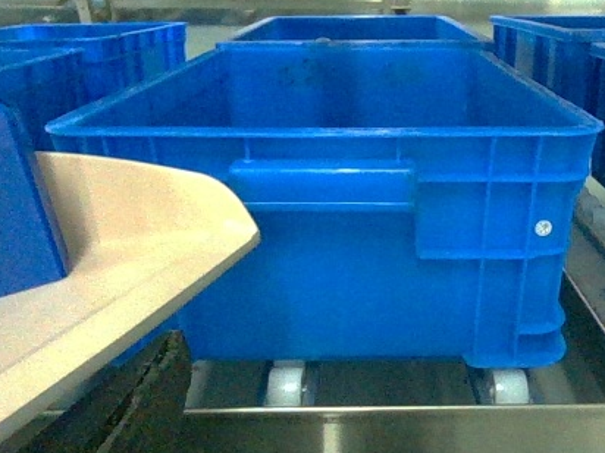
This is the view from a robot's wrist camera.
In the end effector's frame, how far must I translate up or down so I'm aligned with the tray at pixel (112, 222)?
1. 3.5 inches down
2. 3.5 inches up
1.

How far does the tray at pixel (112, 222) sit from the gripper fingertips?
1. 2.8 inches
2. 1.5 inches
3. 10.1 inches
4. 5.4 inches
3.

